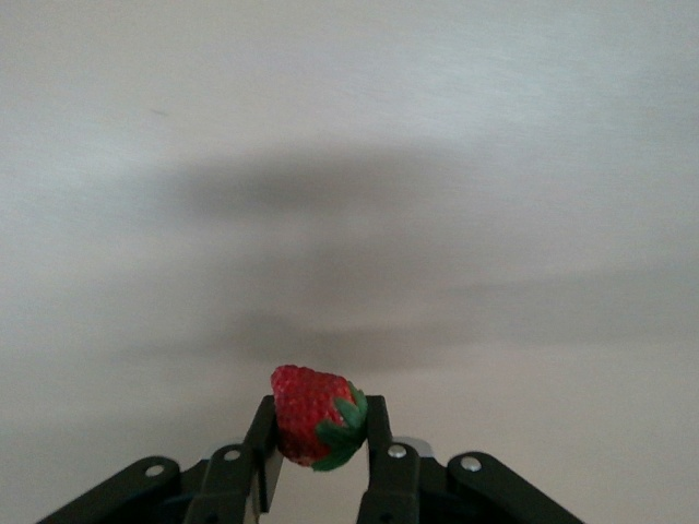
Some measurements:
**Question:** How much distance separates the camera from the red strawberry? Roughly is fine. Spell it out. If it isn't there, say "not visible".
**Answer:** Fourteen centimetres

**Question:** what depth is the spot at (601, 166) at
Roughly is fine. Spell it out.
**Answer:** Twenty centimetres

